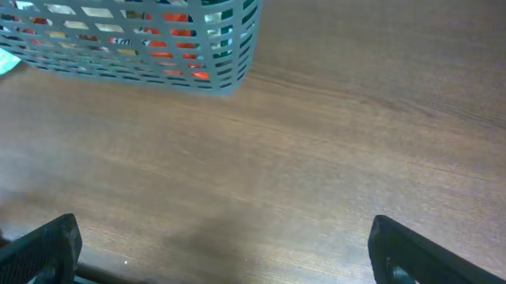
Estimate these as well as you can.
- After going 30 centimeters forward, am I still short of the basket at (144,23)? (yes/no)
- no
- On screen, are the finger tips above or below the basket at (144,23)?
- below
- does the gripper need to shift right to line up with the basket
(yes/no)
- no
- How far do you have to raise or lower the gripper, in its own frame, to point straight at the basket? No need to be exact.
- 4 centimeters up
